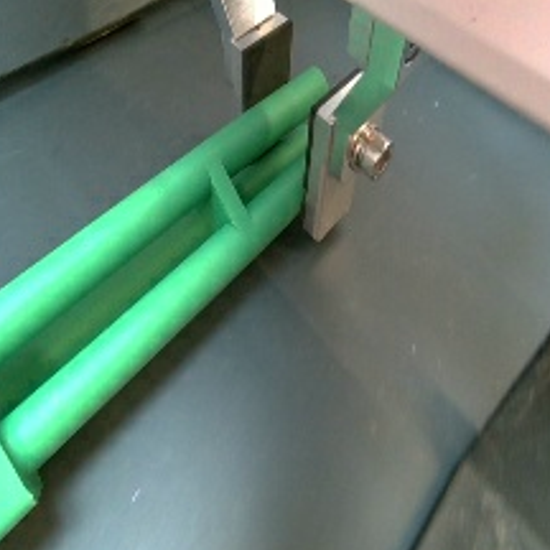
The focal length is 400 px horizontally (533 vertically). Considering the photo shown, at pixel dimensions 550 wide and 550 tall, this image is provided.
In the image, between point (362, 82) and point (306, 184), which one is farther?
point (306, 184)

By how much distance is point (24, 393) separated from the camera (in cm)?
11.2

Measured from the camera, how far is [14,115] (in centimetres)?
17.0

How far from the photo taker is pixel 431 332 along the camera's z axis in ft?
0.440

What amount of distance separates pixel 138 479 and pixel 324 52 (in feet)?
0.562

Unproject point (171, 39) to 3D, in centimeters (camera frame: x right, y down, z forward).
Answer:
(-5.3, -9.1, 20.1)

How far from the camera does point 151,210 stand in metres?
0.118

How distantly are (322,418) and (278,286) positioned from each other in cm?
3.7

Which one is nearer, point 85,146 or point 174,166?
point 174,166

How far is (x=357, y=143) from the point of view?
0.121 metres

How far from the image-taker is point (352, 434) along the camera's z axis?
117 millimetres

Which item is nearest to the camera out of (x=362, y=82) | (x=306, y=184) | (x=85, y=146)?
(x=362, y=82)

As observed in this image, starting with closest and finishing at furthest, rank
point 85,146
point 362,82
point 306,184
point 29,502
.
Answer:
point 29,502 → point 362,82 → point 306,184 → point 85,146

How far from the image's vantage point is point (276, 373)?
12.5 cm

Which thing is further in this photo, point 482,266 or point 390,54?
point 482,266

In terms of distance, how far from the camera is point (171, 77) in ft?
0.615

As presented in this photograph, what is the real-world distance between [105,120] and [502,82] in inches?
6.23

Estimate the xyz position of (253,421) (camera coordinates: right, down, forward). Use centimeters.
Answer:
(-0.6, 3.2, 11.7)

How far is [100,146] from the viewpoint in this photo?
16.4 cm

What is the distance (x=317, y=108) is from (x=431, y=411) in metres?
0.076

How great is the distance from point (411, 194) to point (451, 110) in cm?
5.1

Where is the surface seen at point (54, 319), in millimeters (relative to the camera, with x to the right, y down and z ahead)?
(-61, 9, 109)

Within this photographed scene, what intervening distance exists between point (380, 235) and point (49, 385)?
115 mm
